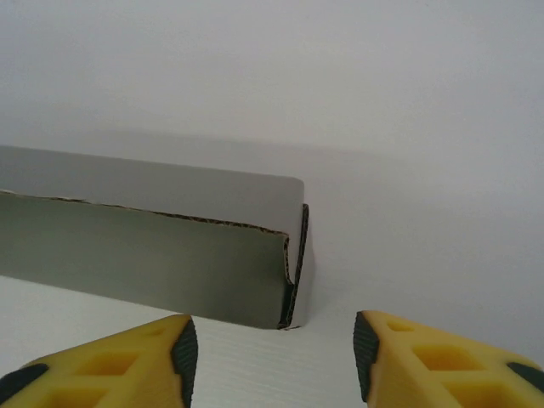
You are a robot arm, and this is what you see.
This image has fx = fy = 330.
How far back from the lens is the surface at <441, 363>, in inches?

2.8 inches

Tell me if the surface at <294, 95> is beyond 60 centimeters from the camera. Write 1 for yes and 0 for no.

0

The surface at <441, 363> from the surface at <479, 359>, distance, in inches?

0.4 inches

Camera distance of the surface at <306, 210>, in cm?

22.2 centimeters

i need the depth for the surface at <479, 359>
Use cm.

6.5 centimeters

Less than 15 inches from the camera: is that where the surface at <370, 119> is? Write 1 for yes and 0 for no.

1

